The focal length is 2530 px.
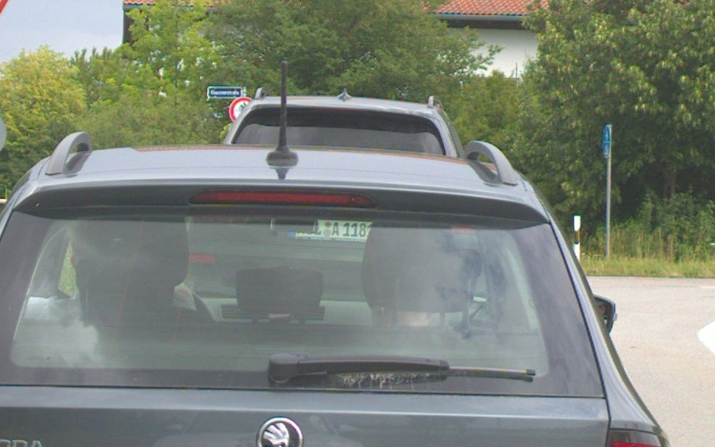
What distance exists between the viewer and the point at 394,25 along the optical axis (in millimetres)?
57732

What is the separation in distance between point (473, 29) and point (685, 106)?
18465 mm

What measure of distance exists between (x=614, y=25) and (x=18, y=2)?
949 inches

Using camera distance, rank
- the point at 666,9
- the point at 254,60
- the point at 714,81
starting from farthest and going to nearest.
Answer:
1. the point at 254,60
2. the point at 666,9
3. the point at 714,81

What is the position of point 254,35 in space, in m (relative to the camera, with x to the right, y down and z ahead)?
(-2.41, -4.34, 59.09)

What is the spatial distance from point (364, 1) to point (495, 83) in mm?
8099

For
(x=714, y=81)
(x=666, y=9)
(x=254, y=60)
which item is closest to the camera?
(x=714, y=81)

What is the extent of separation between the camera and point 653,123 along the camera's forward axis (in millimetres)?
51520

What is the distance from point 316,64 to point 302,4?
1.69m

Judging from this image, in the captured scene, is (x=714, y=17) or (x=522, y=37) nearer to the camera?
(x=714, y=17)

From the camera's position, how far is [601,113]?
51653mm

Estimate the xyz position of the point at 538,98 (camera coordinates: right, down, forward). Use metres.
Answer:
(4.20, -2.89, 58.71)

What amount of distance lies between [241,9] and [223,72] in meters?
5.47

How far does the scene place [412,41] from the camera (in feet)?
193

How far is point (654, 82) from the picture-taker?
5073cm

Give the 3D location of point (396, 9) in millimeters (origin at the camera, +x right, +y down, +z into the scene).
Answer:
(898, -4879, 58278)

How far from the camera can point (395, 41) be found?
190 ft

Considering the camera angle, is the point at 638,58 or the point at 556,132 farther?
the point at 556,132

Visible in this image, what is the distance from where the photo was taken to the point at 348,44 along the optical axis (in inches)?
2284

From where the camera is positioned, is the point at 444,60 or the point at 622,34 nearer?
the point at 622,34

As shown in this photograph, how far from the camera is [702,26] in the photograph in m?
50.4

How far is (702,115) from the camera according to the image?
50235 mm

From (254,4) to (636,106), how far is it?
11.7 metres
